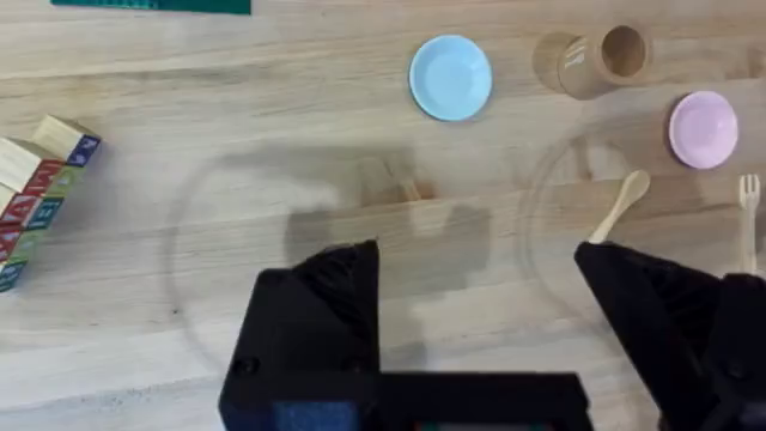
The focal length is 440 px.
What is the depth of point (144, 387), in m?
0.39
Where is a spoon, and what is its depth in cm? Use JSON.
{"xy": [637, 181], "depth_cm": 44.8}
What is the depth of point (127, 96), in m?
0.38
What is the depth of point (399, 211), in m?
0.42
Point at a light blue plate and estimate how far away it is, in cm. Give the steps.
Pixel: (450, 70)
Edge pixels: (450, 35), (450, 120)
Span in the image = 120 - 35 = 85 px
Physical span ~ 7.8 cm
Depth = focal length * physical span / span in the image = 440 * 7.8 / 85 = 40.4 cm
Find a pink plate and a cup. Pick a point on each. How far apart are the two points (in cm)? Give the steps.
Pink plate: pixel (703, 131), depth ~ 45.5 cm
Cup: pixel (605, 60), depth ~ 41.5 cm
Offset across the image ~ 13.7 cm
Depth offset = 45.5 - 41.5 = 4.0 cm
Straight-line distance = sqrt(offset across the image**2 + depth offset**2) = sqrt(13.7**2 + 4.0**2) = 14.3 cm
